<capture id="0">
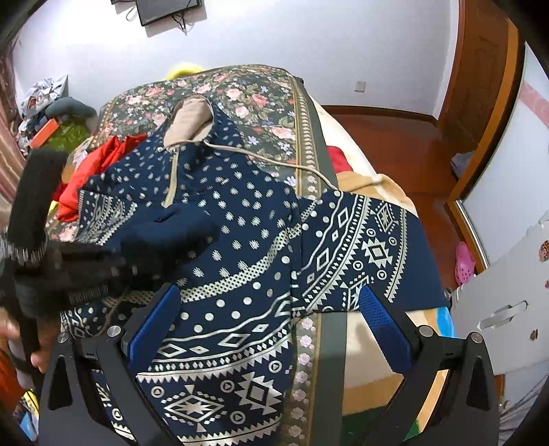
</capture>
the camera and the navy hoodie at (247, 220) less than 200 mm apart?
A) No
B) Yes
A
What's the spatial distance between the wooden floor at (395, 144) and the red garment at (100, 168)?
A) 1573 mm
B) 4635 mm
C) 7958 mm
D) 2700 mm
A
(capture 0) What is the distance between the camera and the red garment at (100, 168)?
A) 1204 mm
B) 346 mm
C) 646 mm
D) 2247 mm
B
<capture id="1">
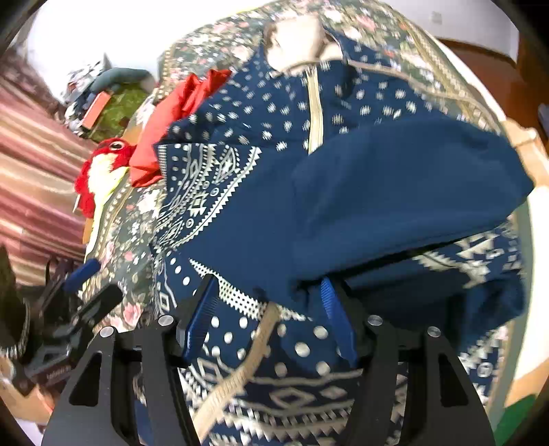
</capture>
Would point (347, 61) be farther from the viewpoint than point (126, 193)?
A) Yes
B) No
B
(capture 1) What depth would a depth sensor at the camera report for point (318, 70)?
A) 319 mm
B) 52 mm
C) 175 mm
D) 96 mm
C
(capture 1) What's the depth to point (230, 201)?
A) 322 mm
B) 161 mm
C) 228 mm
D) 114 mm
C
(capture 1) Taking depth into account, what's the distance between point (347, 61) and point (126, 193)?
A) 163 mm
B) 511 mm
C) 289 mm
B
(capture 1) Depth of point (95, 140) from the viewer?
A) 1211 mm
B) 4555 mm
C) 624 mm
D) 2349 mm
A
